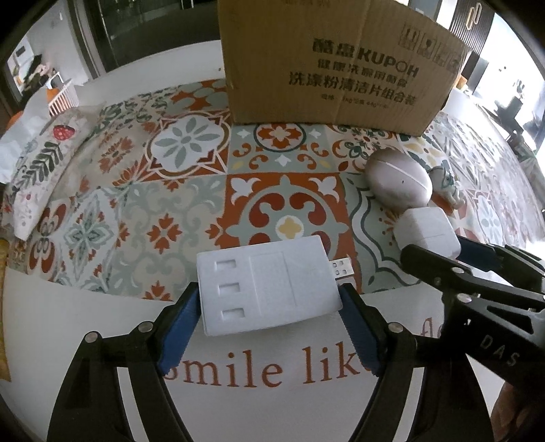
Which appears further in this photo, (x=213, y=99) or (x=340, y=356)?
(x=213, y=99)

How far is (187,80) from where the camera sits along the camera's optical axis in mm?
243

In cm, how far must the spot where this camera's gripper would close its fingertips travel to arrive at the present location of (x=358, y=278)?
6.0

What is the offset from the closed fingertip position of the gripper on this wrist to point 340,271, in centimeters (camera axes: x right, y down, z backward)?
(4.7, -0.8, -0.3)

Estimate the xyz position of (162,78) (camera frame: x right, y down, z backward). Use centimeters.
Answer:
(-18.6, -26.4, -25.5)

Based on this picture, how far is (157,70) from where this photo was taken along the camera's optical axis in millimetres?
279

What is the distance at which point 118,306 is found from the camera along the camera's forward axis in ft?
0.386

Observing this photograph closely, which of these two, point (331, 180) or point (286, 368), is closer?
point (286, 368)

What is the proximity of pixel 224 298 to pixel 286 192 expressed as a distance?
0.092 metres

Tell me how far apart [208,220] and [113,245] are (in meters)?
0.086

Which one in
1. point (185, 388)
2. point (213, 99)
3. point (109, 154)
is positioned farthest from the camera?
point (213, 99)

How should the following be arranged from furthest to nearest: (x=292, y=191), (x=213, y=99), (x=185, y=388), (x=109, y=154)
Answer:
(x=213, y=99)
(x=109, y=154)
(x=292, y=191)
(x=185, y=388)

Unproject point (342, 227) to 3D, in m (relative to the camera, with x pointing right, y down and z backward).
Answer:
(0.053, -0.003, -0.146)

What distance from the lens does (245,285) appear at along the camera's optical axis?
106 mm

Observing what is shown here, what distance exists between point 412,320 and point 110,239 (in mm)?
246

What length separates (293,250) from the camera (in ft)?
0.384

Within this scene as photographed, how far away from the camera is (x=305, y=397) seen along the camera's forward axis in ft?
0.328

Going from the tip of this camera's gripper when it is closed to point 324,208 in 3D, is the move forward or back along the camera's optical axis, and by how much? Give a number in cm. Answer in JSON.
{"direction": "forward", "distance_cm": 2.1}

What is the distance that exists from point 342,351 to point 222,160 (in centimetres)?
17.3

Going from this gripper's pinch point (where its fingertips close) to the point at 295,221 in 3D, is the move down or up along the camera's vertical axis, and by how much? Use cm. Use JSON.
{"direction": "up", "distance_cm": 4.2}

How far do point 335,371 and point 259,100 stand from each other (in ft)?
0.715

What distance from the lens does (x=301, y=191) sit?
15.8 cm

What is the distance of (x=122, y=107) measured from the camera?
0.222 metres

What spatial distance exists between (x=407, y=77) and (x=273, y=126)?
0.478 feet

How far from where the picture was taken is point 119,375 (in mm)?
96

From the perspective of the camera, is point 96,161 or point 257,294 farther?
point 96,161

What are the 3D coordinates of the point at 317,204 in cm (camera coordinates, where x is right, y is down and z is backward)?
(3.5, -2.0, -15.3)
